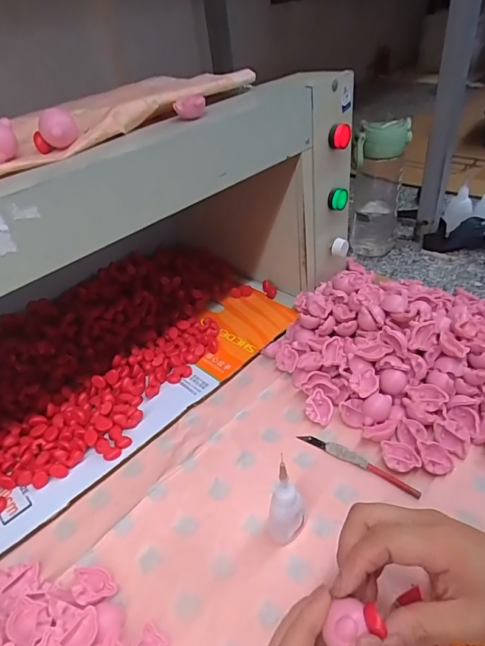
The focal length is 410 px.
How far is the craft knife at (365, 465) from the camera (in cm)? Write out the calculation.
Edge pixels: (299, 436), (420, 496)
Actual span across the view ≈ 13.1 cm
Span in pixels = sqrt((420 - 299)^2 + (496 - 436)^2) = 135 px
Distance = focal length * actual span / span in pixels = 410 * 13.1 / 135 = 39.8 cm
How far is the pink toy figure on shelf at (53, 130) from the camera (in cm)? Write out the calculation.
Edge pixels: (49, 108), (49, 152)
Actual span across the view ≈ 3.6 cm
Span in pixels = 152 - 108 = 44 px
Distance = focal length * actual span / span in pixels = 410 * 3.6 / 44 = 33.5 cm
